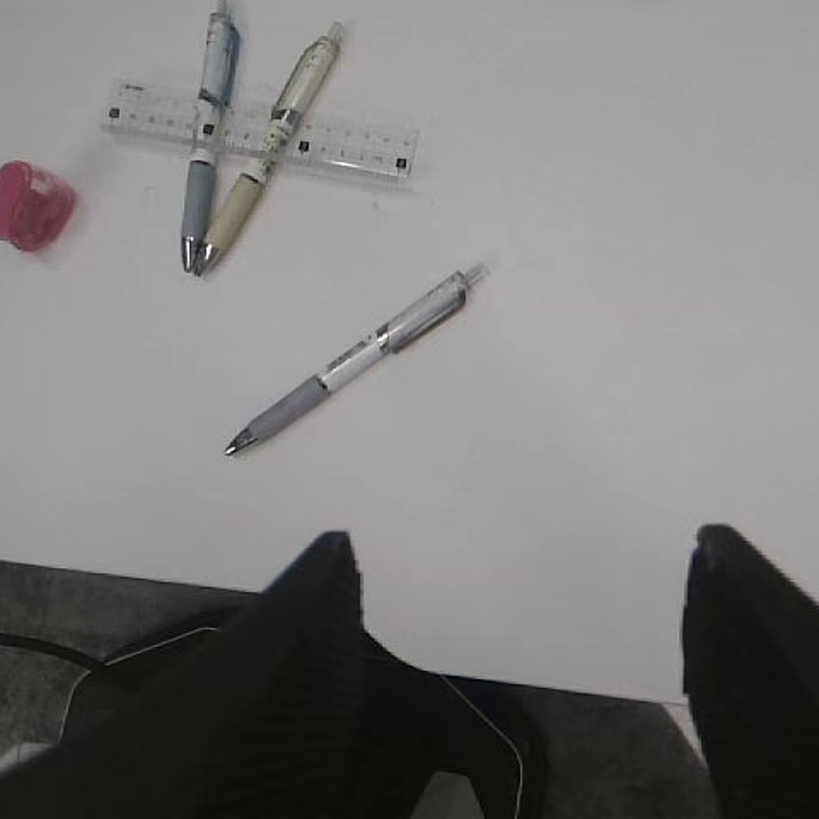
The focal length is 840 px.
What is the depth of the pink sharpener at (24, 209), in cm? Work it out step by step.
Real size ~ 3.8 cm
Endpoints: (9, 241), (44, 170)
Size in the image = sqrt((44 - 9)**2 + (241 - 170)**2) = 79 px
Depth = focal length * real size / size in the image = 840 * 3.8 / 79 = 40.4 cm
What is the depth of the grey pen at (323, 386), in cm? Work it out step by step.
Real size ~ 14.9 cm
Endpoints: (229, 455), (486, 270)
Size in the image = sqrt((486 - 229)**2 + (455 - 270)**2) = 317 px
Depth = focal length * real size / size in the image = 840 * 14.9 / 317 = 39.5 cm
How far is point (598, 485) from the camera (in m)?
0.387
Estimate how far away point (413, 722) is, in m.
1.029
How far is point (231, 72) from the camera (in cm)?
43.5
